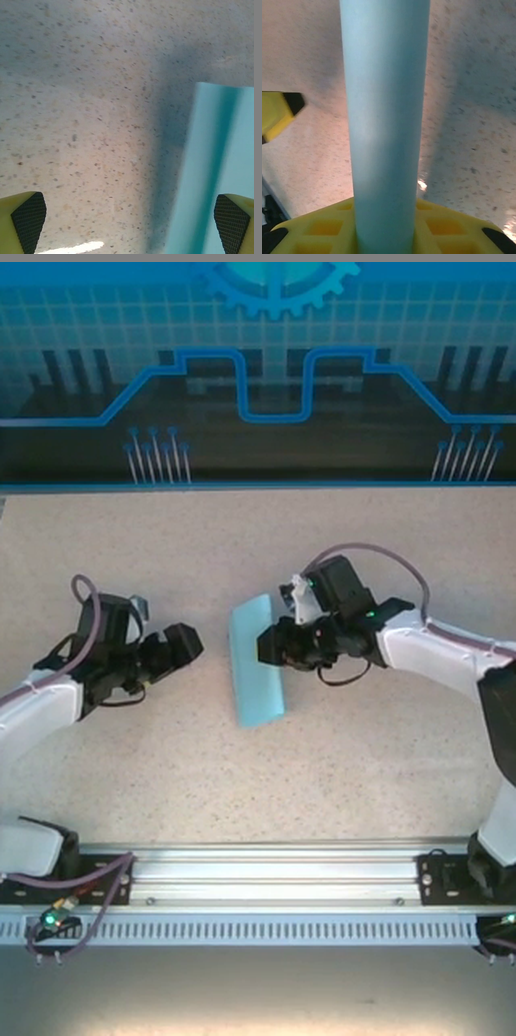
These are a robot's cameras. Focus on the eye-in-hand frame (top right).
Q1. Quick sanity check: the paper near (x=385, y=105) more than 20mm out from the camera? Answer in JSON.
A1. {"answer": true}

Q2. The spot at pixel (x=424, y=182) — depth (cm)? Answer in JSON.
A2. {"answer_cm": 19}

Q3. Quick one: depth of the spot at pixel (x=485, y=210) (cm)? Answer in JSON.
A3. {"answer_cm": 15}

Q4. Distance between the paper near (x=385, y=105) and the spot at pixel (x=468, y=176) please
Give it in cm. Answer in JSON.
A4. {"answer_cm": 13}

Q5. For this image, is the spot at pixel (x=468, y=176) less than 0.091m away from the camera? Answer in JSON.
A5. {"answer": false}

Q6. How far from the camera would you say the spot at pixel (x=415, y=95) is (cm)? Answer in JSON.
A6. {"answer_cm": 5}

